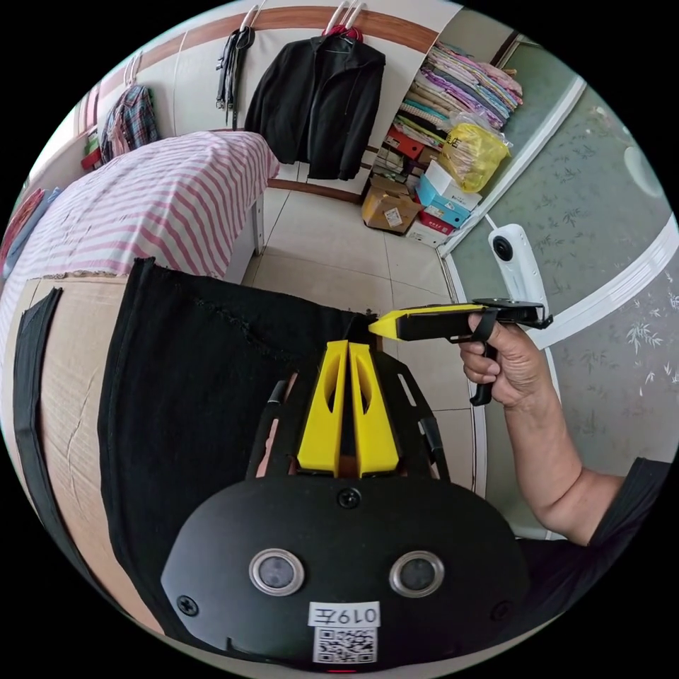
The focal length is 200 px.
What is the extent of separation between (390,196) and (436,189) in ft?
1.41

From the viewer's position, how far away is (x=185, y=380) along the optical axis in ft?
0.47

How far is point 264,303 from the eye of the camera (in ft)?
0.65

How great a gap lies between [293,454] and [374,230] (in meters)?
1.83

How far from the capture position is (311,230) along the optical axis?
51.81 inches

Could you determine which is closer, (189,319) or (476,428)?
(189,319)

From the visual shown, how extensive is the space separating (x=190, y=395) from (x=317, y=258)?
1.25 metres

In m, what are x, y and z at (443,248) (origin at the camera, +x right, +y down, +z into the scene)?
(0.983, -0.934, 1.670)

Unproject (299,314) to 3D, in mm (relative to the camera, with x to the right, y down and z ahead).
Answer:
(-45, -32, 207)

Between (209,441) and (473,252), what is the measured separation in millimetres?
1932

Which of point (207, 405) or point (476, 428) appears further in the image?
point (476, 428)

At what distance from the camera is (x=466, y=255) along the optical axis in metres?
1.45

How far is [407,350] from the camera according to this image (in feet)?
3.82

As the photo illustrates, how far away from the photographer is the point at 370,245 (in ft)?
4.75

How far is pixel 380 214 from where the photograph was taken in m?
1.39

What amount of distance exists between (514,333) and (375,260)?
1385 mm

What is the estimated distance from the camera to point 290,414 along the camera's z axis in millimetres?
77

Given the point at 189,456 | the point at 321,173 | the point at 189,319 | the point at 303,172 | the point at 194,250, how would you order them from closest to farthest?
the point at 189,456 → the point at 189,319 → the point at 194,250 → the point at 321,173 → the point at 303,172

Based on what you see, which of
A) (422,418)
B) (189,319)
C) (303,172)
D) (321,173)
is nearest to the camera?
(422,418)

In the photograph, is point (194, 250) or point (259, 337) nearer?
point (259, 337)

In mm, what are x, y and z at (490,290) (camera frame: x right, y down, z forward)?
(1099, -400, 1206)

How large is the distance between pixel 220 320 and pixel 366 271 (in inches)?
50.00

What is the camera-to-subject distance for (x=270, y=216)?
126.2cm
